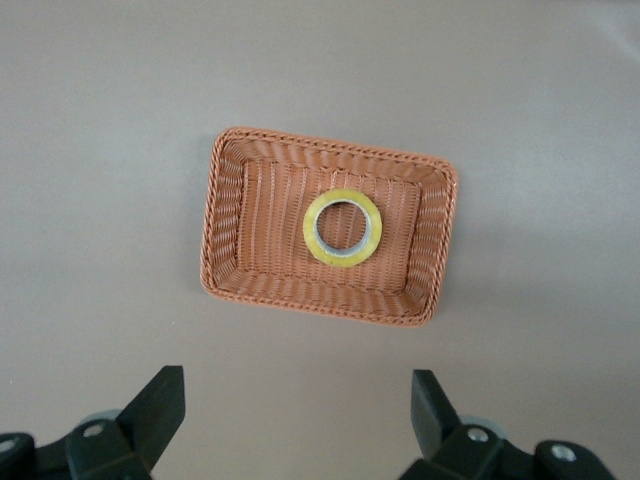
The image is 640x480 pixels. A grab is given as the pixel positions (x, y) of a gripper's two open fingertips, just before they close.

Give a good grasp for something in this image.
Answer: [[302, 247], [327, 234]]

